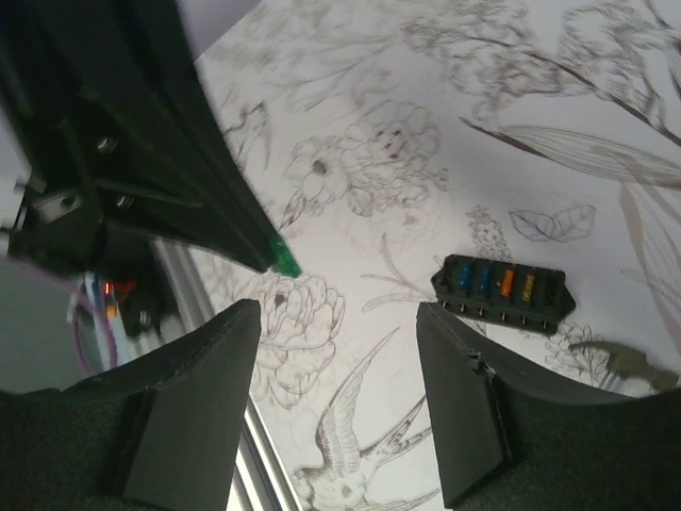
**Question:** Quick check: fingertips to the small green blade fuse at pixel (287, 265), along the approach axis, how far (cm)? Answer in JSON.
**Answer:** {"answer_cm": 3.1}

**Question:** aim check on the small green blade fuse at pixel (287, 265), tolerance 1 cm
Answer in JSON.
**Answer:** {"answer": false}

